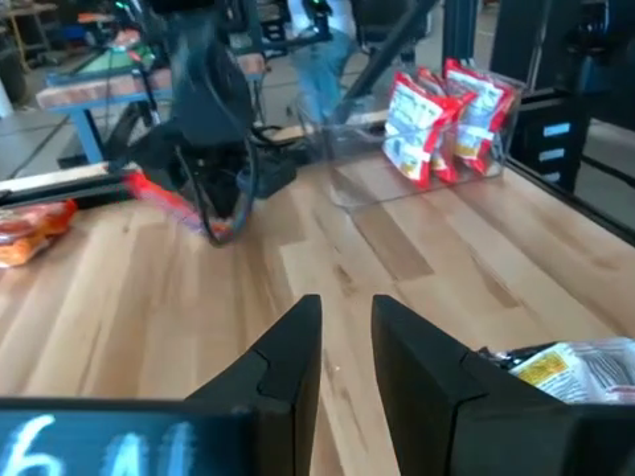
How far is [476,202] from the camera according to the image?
0.495 metres

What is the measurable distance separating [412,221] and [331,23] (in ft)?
4.394

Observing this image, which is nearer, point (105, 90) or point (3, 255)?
point (3, 255)

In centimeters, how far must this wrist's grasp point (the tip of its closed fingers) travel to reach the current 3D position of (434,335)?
3.1

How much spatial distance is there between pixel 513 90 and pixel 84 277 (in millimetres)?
532

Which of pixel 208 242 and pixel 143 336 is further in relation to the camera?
pixel 208 242

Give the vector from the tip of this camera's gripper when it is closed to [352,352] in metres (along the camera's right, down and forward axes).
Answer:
(0.018, 0.068, 0.220)

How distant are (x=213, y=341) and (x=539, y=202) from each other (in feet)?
1.237

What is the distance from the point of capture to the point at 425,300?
14.49 inches

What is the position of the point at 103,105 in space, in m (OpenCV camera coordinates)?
(-0.764, -0.475, 1.517)

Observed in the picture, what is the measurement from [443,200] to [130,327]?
1.199 feet

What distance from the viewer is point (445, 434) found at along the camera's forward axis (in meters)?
0.063

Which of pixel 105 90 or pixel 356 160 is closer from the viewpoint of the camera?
pixel 356 160

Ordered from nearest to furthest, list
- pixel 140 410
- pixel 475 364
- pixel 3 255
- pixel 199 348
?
pixel 140 410 → pixel 475 364 → pixel 199 348 → pixel 3 255

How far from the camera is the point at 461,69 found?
0.569 meters

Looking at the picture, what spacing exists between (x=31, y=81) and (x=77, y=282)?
18.461 ft

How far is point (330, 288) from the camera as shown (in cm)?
39.7

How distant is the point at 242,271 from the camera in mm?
435

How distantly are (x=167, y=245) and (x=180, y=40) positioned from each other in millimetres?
241

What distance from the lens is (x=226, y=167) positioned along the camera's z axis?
1.410 feet

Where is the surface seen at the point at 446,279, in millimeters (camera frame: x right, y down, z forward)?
(116, 38, 388)

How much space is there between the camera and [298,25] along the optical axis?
1648 millimetres

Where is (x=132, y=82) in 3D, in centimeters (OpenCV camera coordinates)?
(-64.7, -54.4, 149.0)

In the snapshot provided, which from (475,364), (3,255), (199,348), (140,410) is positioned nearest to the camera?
(140,410)

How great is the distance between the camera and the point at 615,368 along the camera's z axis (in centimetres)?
24.8

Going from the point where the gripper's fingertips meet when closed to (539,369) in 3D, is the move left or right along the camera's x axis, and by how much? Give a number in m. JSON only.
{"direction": "right", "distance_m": 0.125}

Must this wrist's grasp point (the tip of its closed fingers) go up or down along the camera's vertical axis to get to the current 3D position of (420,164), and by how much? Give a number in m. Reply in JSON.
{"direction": "up", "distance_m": 0.107}
